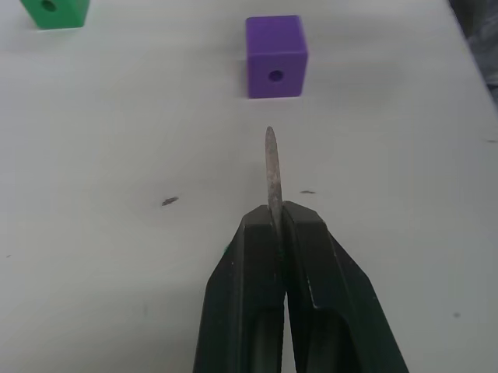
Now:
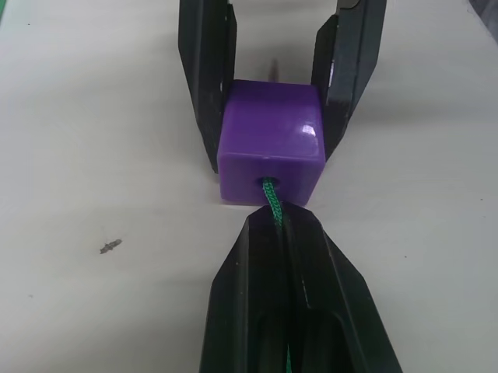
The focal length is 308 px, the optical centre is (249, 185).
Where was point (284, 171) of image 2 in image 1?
moved
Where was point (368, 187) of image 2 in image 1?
[379, 163]
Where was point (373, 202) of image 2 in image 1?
[382, 175]
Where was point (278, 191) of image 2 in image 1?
moved
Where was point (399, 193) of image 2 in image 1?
[403, 170]
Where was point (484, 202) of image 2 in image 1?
[471, 183]
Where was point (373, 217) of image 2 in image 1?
[380, 186]
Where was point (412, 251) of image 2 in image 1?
[409, 213]
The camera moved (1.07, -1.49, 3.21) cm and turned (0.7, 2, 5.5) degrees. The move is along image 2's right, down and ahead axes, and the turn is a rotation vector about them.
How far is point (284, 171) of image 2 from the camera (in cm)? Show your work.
In image 1: it moved, so can't triangulate
Depth by eye ≈ 8.8 cm
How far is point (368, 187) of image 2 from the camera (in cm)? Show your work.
In image 1: (379, 163)
Lens distortion: small
With the camera's turn undone = (379, 163) rotated by (-0.7, -2, -5.5) degrees = (364, 155)
Parallax in y = 155 - 187 = -32 px
Pixels from centre = 155 - 185 = -30 px
Depth = (focal length * move down - pixels from centre * move ahead) / parallax = (308 * (-1.49) - (-30) * 3.21) / (-32) = (-458.92 - (-96.3)) / (-32) = -362.62 / (-32) = 11.3 cm
